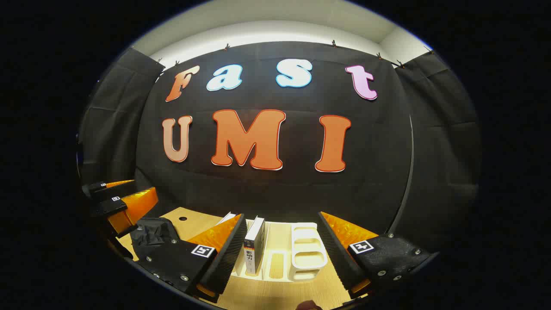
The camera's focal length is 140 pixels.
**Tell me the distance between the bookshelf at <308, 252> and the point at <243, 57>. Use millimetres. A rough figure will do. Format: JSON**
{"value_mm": 1056}

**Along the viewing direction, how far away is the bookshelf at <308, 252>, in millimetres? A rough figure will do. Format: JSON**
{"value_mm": 310}

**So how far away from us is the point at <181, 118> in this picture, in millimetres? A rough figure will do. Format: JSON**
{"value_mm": 632}

